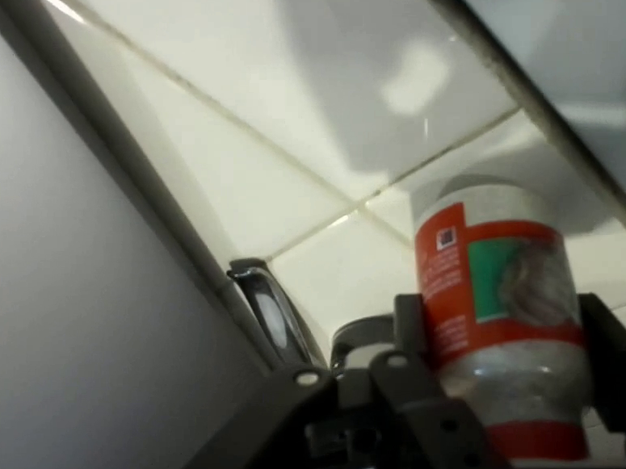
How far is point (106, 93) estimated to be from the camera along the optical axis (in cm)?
16.5

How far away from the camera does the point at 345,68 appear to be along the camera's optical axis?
0.150 meters

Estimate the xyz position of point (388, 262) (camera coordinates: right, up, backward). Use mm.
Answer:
(27, -10, -213)

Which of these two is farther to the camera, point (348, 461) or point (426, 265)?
point (426, 265)

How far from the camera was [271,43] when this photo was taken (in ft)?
0.484

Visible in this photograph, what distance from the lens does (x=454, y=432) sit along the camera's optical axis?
9.2 cm

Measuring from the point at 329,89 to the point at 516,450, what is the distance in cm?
9.9

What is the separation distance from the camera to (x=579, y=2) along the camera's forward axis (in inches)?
5.18

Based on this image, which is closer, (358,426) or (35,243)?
(358,426)

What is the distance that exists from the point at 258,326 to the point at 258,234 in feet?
0.204

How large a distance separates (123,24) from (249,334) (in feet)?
0.479

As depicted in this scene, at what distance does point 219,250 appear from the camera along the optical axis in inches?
8.53

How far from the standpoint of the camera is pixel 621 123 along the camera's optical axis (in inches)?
6.21

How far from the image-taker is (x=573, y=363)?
13.3 cm

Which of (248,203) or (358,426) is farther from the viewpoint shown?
(248,203)

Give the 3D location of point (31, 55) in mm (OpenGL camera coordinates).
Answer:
(-63, 41, -147)
